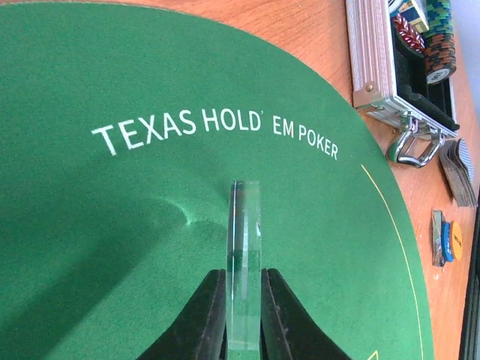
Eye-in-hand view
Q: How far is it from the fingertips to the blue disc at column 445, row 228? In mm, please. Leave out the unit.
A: 364
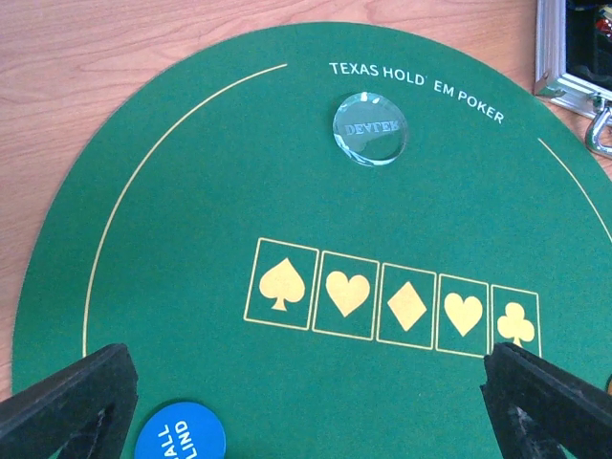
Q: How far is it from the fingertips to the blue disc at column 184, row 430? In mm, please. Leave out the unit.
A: 155
